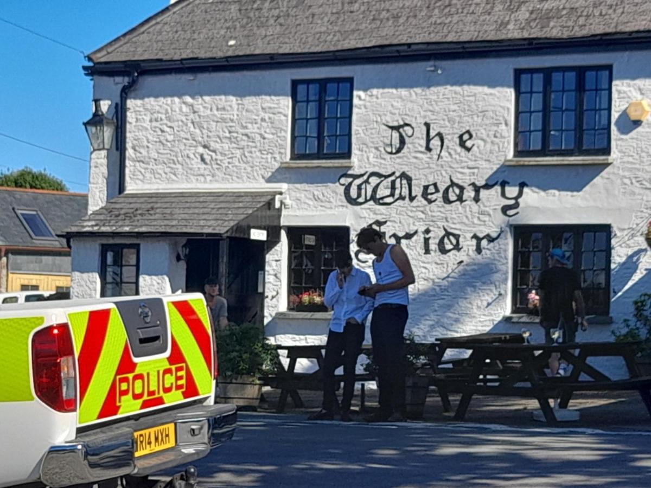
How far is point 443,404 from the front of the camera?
1415 centimetres

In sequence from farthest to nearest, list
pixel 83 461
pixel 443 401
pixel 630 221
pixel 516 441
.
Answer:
pixel 630 221 > pixel 443 401 > pixel 516 441 > pixel 83 461

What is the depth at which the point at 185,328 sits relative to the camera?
7.20 m

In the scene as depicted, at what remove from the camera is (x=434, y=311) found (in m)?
18.8

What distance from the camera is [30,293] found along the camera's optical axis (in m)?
26.6

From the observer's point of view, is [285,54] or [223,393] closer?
[223,393]

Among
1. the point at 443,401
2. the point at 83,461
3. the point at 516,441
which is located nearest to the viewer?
the point at 83,461

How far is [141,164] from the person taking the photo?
68.8 feet

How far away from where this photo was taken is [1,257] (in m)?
40.1

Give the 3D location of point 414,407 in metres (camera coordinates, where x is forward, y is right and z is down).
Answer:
(13.36, 0.97, 1.78)

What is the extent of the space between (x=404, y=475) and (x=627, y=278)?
948 cm

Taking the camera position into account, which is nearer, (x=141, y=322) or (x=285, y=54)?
(x=141, y=322)

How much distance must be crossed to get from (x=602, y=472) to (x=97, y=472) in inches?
167

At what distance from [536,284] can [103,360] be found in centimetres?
1274

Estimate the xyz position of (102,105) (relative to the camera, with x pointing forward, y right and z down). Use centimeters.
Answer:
(2133, -387, -241)

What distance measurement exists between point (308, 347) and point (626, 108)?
6.51 metres

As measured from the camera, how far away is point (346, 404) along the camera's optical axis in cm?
1322

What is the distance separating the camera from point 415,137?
19.0m

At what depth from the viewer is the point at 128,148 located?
21094mm

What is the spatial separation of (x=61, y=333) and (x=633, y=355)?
8162 millimetres

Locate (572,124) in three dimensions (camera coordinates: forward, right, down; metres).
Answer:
(18.27, 3.66, -1.78)

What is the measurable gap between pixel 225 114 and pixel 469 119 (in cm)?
420

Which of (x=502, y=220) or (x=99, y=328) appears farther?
(x=502, y=220)
